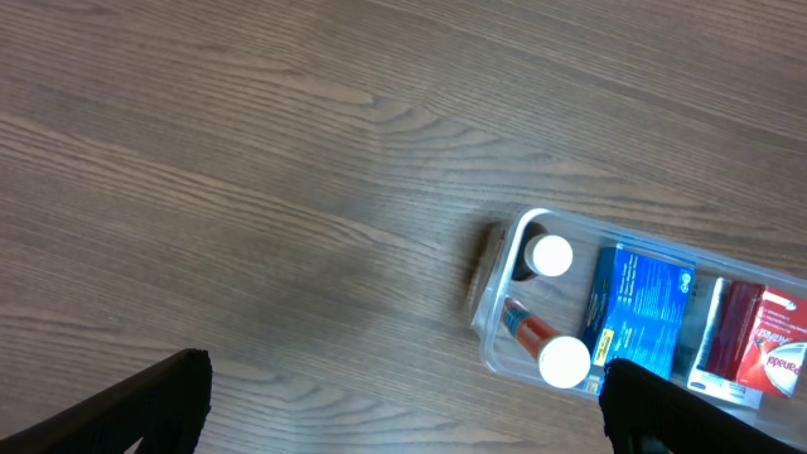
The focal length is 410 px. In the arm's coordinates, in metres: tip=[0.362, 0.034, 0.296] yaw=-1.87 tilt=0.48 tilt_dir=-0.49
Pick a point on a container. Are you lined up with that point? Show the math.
Container: at (552, 296)
Going straight down, the gripper lands at: (374, 266)
Error right in the image ≈ 0.178 m
Error up in the image ≈ -0.031 m
Image right, in the arm's axes = (cos(yaw), sin(yaw)) = (cos(-1.87), sin(-1.87)) = (-0.295, -0.956)
Image up, in the arm's axes = (-sin(yaw), cos(yaw)) = (0.956, -0.295)
Move = error right × image right + error up × image up = 0.178 × (-0.295, -0.956) + (-0.031) × (0.956, -0.295) = (-0.082, -0.161) m
Goal = tip + move = (0.362, 0.034) + (-0.082, -0.161) = (0.280, -0.127) m
Distance to move = √((-0.082)² + (-0.161)²) = 0.181 m
Lined up (within 0.02 m)? 0.181 ≥ 0.02, so no
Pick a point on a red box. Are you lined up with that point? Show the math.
Red box: at (760, 346)
Going straight down, the gripper lands at: (374, 266)
Error right in the image ≈ 0.323 m
Error up in the image ≈ -0.061 m
Image right, in the arm's axes = (cos(yaw), sin(yaw)) = (cos(-1.87), sin(-1.87)) = (-0.295, -0.956)
Image up, in the arm's axes = (-sin(yaw), cos(yaw)) = (0.956, -0.295)
Move = error right × image right + error up × image up = 0.323 × (-0.295, -0.956) + (-0.061) × (0.956, -0.295) = (-0.154, -0.291) m
Goal = tip + move = (0.362, 0.034) + (-0.154, -0.291) = (0.208, -0.257) m
Distance to move = √((-0.154)² + (-0.291)²) = 0.329 m
Lined up (within 0.02 m)? 0.329 ≥ 0.02, so no
